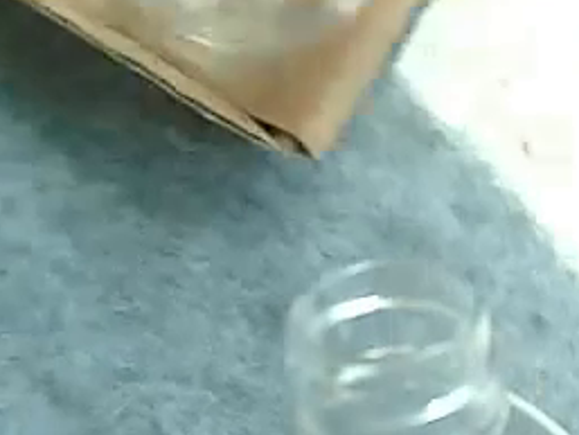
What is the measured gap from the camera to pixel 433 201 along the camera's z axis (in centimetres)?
23.3

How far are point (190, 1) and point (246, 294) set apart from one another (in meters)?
0.06

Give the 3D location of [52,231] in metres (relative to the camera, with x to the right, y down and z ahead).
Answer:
(-0.048, 0.003, 0.223)

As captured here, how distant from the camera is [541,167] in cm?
23.6

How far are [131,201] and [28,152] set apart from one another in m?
0.02

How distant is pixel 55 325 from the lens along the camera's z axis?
22.5 cm

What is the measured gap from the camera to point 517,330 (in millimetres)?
238

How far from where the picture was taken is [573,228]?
23.8cm

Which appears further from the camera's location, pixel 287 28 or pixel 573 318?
pixel 573 318

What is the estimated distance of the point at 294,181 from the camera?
228 millimetres

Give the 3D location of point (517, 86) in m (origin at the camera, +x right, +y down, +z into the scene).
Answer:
(0.052, -0.031, 0.233)

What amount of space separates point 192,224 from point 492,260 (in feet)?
0.23

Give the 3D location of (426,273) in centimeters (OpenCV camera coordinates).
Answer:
(3.2, 1.3, 23.4)

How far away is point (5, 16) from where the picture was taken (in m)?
0.22

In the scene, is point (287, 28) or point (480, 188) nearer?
point (287, 28)

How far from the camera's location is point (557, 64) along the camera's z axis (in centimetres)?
23.4

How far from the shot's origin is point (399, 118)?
23.0 cm

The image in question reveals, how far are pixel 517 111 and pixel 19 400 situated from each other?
0.13 m

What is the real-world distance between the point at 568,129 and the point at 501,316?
47mm
